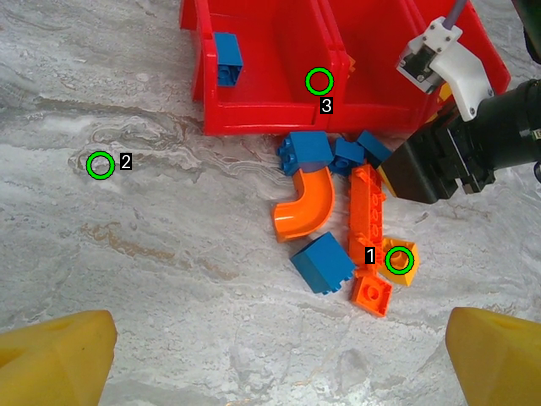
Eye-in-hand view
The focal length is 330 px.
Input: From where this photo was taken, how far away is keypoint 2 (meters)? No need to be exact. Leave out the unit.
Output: 0.27
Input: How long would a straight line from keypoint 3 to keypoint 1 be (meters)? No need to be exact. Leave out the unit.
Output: 0.18
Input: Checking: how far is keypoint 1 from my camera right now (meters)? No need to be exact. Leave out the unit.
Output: 0.31
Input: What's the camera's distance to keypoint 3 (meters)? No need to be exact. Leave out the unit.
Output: 0.31
